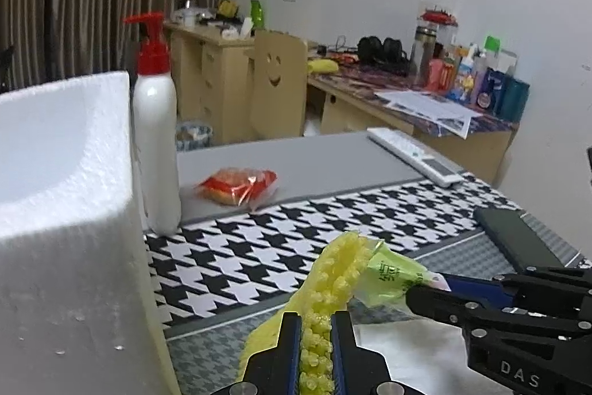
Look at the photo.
Prompt: Wiping the photo from its left edge toward its right edge, which gets reached sooner, the red snack packet seen at (230, 187) or the white remote?
Response: The red snack packet.

Prompt: Does the red snack packet seen at (230, 187) miss out on being the more distant of it and the white remote from the lens?
Response: Yes.

Prompt: Compared with the white remote, does the red snack packet seen at (230, 187) need the focus ring turned more toward infinity?
Response: No.

Prompt: Does a rightward nudge carry the white remote away from the centre or toward the centre of the image?
Response: Away from the centre.

